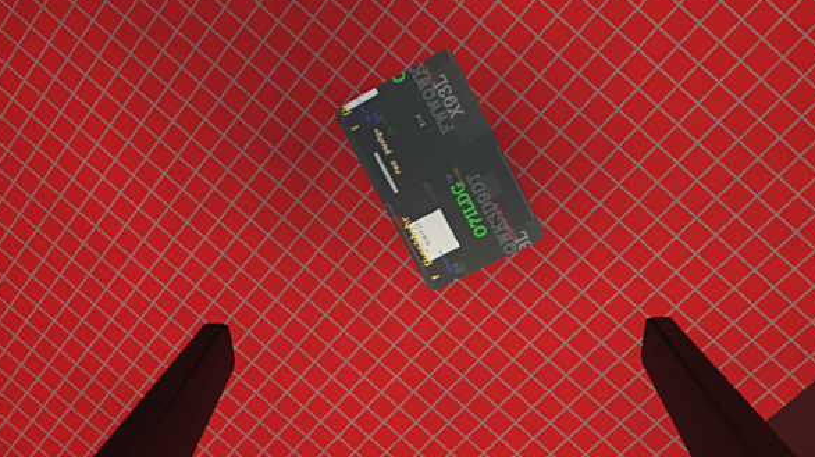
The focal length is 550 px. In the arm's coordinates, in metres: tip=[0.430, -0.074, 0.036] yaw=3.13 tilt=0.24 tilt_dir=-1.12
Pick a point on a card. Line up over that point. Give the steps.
Card: at (440, 171)
Where the gripper would land: (460, 243)
Gap right in the picture ≈ -0.008 m
Gap up in the picture ≈ 0.030 m
Picture right, in the arm's axes = (cos(yaw), sin(yaw)) = (cos(3.13), sin(3.13)) = (-1.000, 0.012)
Picture up, in the arm's axes = (-sin(yaw), cos(yaw)) = (-0.012, -1.000)
Move = gap right × picture right + gap up × picture up = -0.008 × (-1.000, 0.012) + 0.030 × (-0.012, -1.000) = (0.008, -0.030) m
Target = tip + move = (0.430, -0.074) + (0.008, -0.030) = (0.438, -0.104) m
Length of the move = √(0.008² + (-0.030)²) = 0.031 m
Lined up already (within 0.02 m)? 0.031 ≥ 0.02, so no
